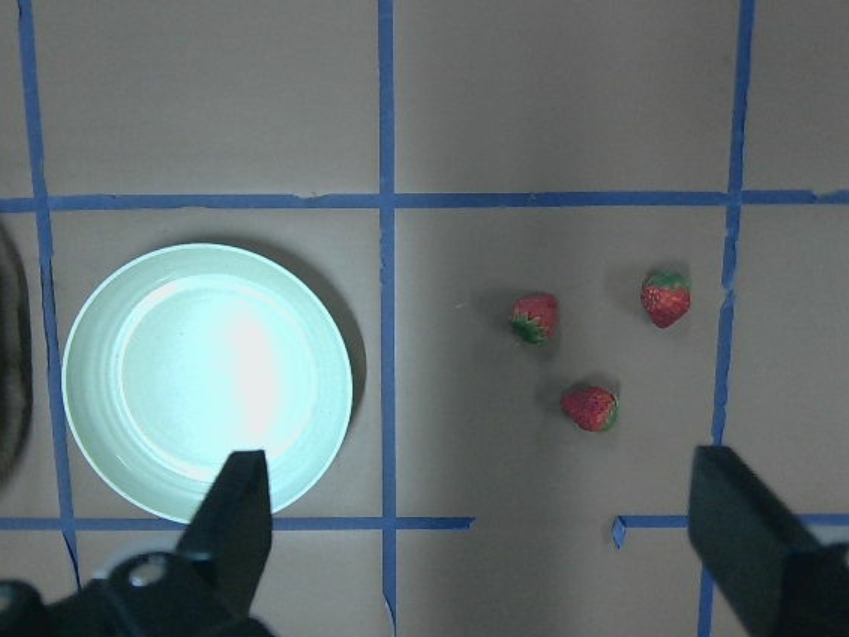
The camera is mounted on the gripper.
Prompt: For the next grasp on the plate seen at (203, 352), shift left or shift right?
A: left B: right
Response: A

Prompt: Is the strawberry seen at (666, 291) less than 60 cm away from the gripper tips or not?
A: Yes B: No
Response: A

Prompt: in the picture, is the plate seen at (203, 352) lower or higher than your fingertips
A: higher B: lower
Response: A

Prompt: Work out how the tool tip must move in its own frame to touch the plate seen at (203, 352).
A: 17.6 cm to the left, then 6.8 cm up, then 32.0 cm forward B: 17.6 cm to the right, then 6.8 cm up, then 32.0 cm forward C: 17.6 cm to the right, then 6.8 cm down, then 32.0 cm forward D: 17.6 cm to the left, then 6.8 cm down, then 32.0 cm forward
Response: D

